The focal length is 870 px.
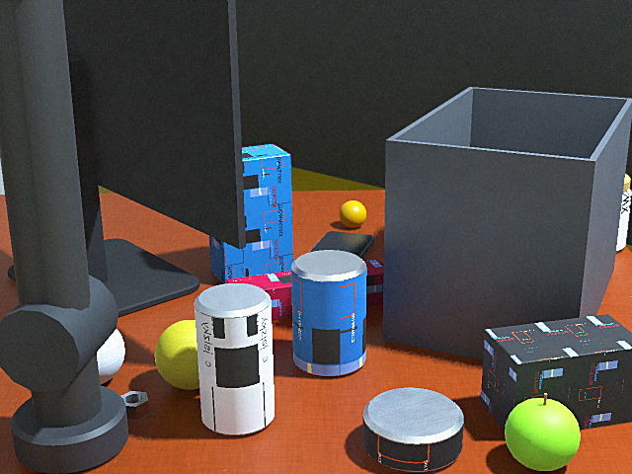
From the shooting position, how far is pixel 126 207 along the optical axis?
1363 millimetres

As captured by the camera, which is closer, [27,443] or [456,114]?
[27,443]

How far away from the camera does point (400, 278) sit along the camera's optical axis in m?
0.899

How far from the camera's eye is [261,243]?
106.9 cm

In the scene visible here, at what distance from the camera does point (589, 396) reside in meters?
0.755

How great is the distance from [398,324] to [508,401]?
19.1cm

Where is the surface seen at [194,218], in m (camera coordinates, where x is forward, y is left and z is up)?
(0.874, 0.123, 0.018)

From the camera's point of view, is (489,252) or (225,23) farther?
(489,252)

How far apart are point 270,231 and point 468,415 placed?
0.380 m

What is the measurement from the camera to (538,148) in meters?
1.091

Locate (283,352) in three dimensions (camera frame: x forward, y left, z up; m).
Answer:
(0.909, 0.034, -0.121)

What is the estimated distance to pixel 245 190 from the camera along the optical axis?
1037 mm

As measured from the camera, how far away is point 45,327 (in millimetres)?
670

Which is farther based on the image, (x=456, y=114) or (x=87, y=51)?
(x=456, y=114)

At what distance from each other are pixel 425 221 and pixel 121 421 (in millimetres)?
348

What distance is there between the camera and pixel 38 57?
0.614 metres

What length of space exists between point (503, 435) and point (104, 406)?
0.348 m
